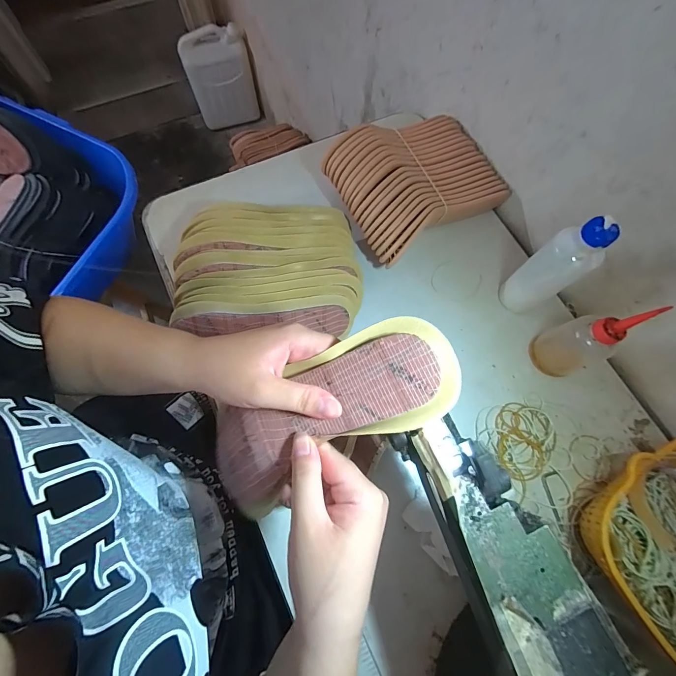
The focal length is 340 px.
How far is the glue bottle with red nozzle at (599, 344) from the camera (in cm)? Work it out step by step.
Edges: (535, 367), (672, 306)
Real size ≈ 18.3 cm
Size in pixels = √((672 - 535)² + (367 - 306)²) = 150 px
Depth = focal length · real size / size in pixels = 340 · 18.3 / 150 = 41.5 cm
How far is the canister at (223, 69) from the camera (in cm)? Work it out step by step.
Edges: (206, 25), (231, 127)
Real size ≈ 45.6 cm
Size in pixels = √((231 - 206)² + (127 - 25)²) = 105 px
Depth = focal length · real size / size in pixels = 340 · 45.6 / 105 = 147.7 cm
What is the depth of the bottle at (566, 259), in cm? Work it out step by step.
Edges: (501, 302), (617, 223)
Real size ≈ 18.0 cm
Size in pixels = √((617 - 501)² + (302 - 223)²) = 140 px
Depth = focal length · real size / size in pixels = 340 · 18.0 / 140 = 43.7 cm
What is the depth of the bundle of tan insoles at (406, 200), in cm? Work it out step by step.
Edges: (348, 214), (477, 143)
Real size ≈ 22.5 cm
Size in pixels = √((477 - 348)² + (214 - 143)²) = 147 px
Depth = focal length · real size / size in pixels = 340 · 22.5 / 147 = 52.0 cm
